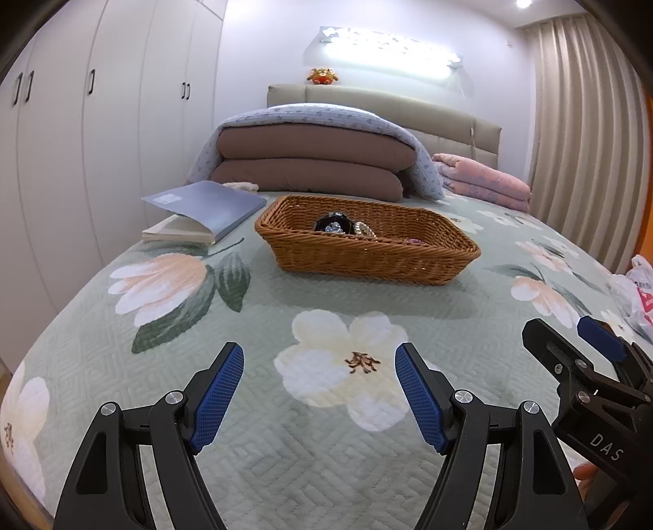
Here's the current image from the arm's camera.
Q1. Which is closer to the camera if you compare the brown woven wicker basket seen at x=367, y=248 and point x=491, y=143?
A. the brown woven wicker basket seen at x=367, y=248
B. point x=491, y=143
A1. A.

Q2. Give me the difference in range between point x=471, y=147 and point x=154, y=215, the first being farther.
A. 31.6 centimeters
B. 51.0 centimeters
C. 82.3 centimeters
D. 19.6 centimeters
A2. A.

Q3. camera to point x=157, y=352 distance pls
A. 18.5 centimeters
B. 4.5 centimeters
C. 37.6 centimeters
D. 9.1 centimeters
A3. A.

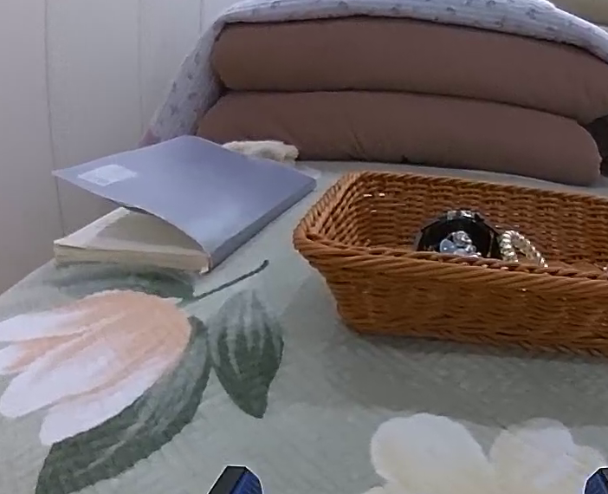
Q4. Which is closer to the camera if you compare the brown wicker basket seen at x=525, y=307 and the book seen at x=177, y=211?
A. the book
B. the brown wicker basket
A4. B.

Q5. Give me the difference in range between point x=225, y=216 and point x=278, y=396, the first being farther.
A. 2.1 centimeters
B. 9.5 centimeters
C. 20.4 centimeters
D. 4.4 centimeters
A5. C.

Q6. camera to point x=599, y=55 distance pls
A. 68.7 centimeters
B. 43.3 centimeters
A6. A.

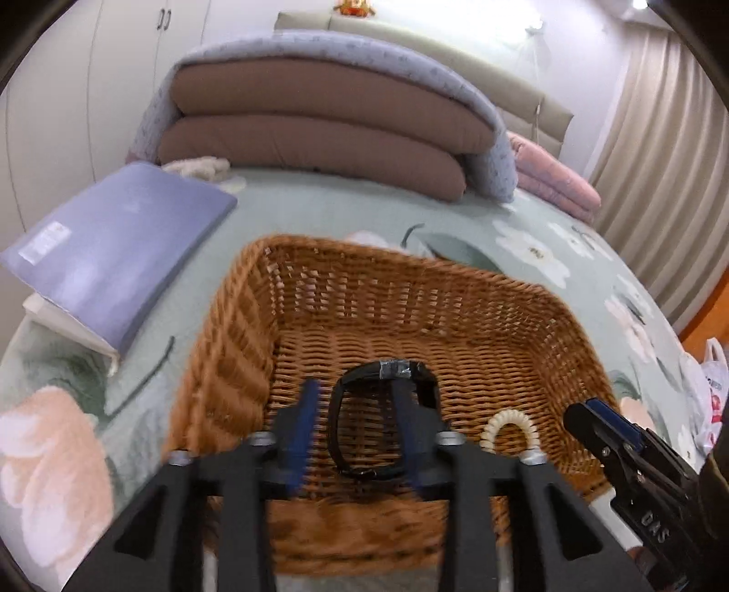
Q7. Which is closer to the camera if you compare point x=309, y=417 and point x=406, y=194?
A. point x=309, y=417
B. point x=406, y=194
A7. A.

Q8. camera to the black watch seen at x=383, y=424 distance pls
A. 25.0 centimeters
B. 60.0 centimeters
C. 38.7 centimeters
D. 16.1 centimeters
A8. D.

